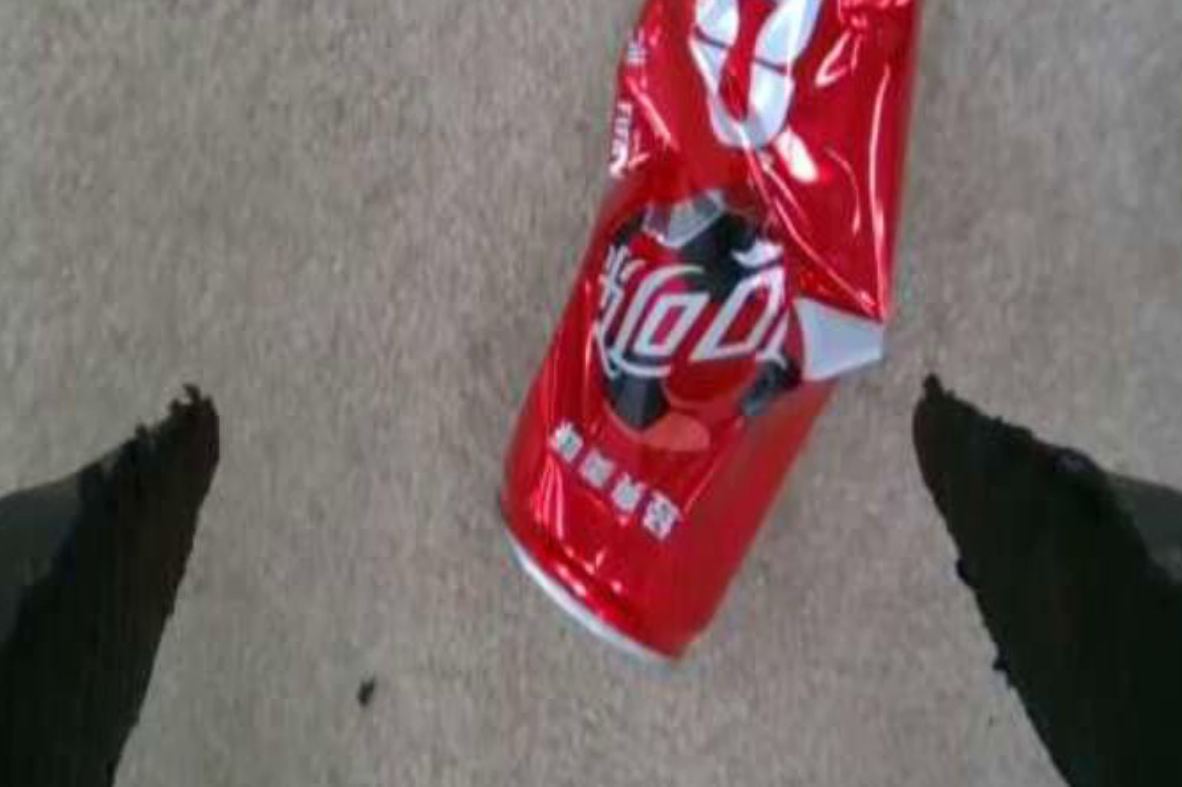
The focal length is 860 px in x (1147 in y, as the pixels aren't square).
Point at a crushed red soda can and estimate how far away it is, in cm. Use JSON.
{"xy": [733, 282], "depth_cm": 17.9}
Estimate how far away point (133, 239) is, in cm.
25.1
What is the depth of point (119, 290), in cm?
25.1
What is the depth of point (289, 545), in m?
0.235
